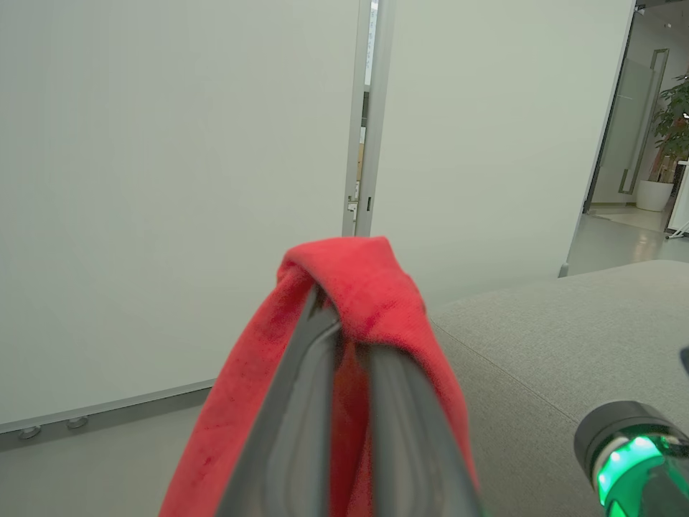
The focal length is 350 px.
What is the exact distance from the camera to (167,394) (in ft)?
2.53

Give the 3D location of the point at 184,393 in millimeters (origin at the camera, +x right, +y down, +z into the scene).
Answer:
(-360, 305, 790)

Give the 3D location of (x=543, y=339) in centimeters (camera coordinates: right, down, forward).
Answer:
(31.0, 12.5, 55.2)

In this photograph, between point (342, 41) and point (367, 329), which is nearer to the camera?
point (367, 329)

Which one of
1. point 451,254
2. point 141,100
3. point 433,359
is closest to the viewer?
point 433,359

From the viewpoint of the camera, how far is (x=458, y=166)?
970 millimetres

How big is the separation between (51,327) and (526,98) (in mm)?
1286

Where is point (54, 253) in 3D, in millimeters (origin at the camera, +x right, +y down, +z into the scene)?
(-499, -8, 584)

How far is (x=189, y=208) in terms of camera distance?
2.198 feet

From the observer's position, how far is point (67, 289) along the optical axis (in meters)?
0.61

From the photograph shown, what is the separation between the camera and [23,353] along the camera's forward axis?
1.993 feet

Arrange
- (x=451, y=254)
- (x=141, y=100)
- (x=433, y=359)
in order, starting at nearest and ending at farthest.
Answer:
(x=433, y=359), (x=141, y=100), (x=451, y=254)

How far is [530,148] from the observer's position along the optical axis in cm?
109.2

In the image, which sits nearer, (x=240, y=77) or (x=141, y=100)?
(x=141, y=100)

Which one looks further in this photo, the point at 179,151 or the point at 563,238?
the point at 563,238

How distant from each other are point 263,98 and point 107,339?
55.9cm

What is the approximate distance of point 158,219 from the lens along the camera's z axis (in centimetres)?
64.9

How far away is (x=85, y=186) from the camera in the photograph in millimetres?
575

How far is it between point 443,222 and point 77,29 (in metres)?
0.90

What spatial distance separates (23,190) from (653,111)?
553.6cm

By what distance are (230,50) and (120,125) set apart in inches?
9.19

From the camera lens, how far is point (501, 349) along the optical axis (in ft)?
1.80

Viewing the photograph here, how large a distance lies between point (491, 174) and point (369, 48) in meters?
0.53
